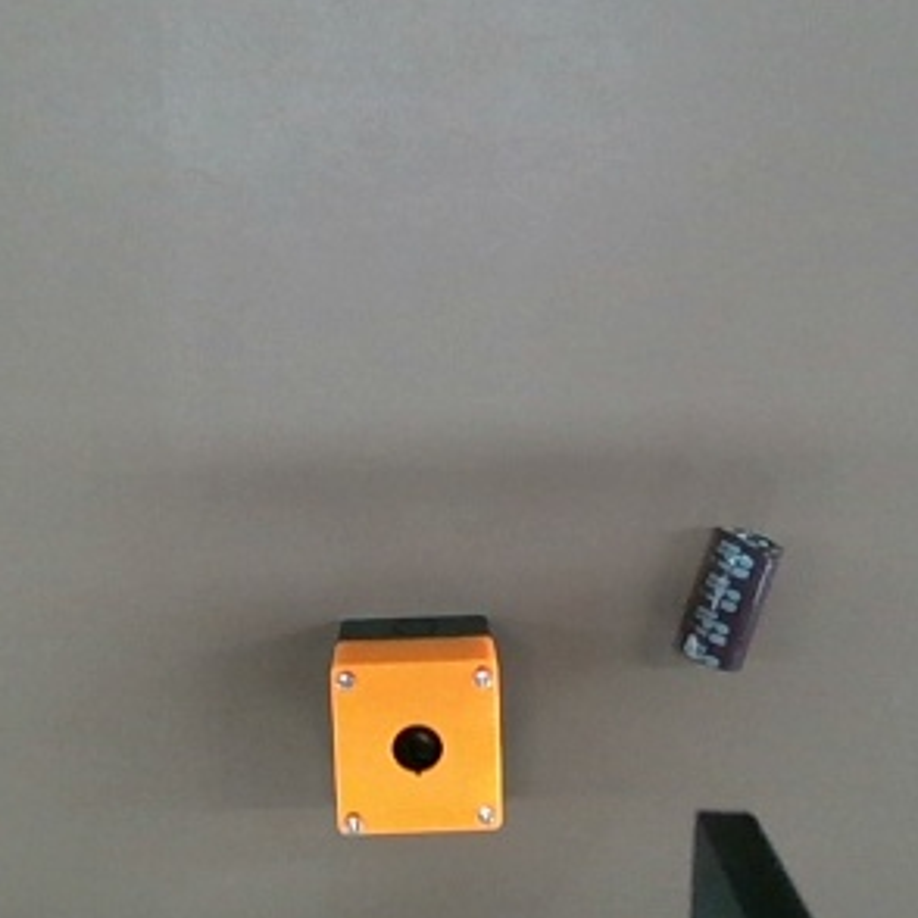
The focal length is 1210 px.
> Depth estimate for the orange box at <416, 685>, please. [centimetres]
51.8 cm
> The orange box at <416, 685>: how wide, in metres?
0.071 m
